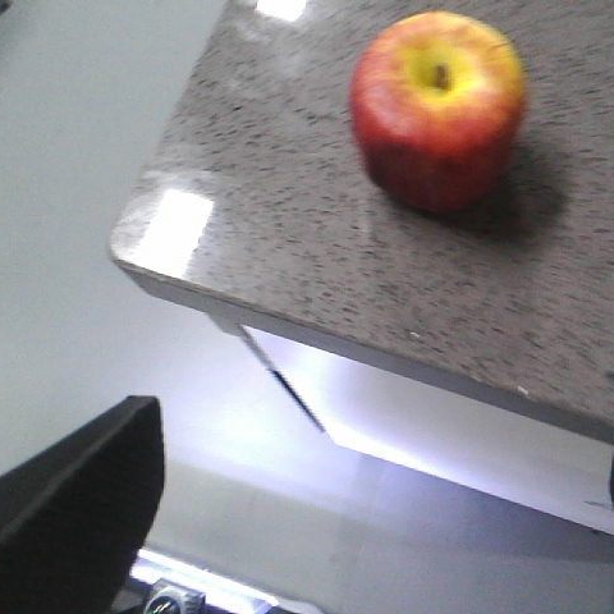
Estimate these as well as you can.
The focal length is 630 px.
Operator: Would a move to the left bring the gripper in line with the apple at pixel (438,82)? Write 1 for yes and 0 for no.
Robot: 0
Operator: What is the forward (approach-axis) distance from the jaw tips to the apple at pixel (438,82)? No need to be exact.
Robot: 6 in.
